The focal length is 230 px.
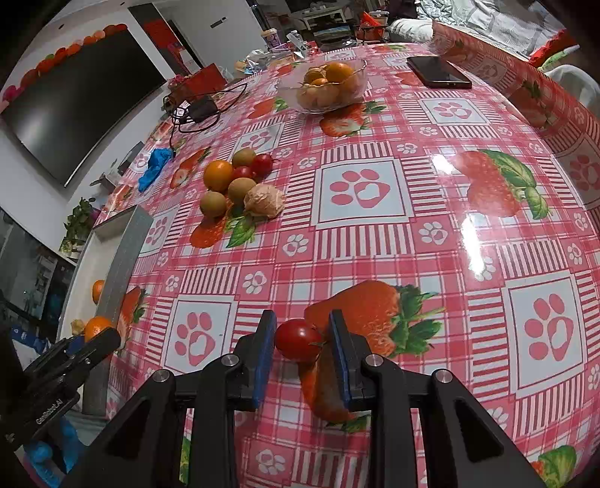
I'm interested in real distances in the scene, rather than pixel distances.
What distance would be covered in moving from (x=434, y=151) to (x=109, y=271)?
367mm

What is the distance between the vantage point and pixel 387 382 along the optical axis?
6.4cm

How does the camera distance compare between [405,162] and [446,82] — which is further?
[446,82]

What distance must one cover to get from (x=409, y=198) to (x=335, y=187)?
0.198ft

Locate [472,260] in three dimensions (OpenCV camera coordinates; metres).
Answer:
(0.106, 0.002, 0.117)

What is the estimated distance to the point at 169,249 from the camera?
0.226 m

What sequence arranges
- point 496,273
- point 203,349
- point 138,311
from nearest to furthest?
1. point 496,273
2. point 203,349
3. point 138,311

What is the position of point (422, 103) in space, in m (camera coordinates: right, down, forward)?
(0.145, -0.185, 0.208)

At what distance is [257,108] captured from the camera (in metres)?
0.343

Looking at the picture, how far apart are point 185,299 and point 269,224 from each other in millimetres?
98

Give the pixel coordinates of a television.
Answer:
(79,98)

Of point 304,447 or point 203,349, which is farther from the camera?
point 203,349

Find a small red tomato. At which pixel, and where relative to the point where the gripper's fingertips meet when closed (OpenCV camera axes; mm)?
(298, 339), offset (-3, 4, -21)

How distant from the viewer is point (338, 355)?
3.40 inches

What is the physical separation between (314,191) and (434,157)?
11.2 cm

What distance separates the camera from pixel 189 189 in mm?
273

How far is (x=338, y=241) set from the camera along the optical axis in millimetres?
157

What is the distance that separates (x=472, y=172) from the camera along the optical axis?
143 millimetres

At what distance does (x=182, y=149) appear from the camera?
1.263ft

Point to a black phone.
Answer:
(439, 71)
